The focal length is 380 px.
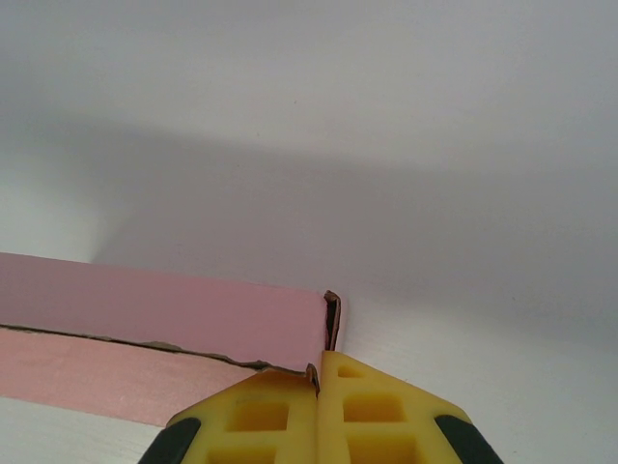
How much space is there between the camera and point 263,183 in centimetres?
22.4

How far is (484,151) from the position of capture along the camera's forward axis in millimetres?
216

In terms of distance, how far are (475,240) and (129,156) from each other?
0.21 m

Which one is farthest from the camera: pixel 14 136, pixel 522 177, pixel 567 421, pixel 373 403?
pixel 14 136

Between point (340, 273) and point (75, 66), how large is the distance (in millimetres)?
234

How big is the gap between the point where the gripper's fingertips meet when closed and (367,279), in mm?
114

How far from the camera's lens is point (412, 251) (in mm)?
205

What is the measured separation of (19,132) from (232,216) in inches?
6.44

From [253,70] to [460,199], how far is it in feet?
0.50

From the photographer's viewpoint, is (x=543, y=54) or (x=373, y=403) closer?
(x=373, y=403)

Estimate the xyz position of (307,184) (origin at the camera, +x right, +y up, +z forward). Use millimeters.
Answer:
(-2, 28, 222)

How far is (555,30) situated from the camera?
232mm

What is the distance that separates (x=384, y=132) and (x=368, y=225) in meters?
0.06

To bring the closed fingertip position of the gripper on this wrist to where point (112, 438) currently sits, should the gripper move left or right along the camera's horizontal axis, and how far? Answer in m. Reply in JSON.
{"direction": "left", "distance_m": 0.105}

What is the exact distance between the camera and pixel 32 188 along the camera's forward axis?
0.24m

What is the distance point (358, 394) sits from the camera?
0.235ft

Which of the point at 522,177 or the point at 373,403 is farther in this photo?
the point at 522,177

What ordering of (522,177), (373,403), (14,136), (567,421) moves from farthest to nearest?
(14,136) > (522,177) > (567,421) > (373,403)

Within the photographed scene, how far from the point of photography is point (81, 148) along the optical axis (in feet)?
0.80

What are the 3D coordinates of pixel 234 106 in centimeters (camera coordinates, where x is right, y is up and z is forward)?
(-4.9, 7.9, 24.0)

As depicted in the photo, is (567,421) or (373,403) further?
(567,421)

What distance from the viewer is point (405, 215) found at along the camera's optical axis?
211mm

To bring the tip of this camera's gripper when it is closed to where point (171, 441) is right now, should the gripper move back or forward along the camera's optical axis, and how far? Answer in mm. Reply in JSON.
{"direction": "back", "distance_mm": 36}

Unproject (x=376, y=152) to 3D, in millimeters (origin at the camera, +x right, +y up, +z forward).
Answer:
(38, 47, 223)

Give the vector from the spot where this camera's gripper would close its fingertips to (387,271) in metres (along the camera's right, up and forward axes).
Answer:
(0.040, 0.014, 0.110)

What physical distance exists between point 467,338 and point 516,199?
81 millimetres

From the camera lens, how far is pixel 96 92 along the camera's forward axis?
0.25 m
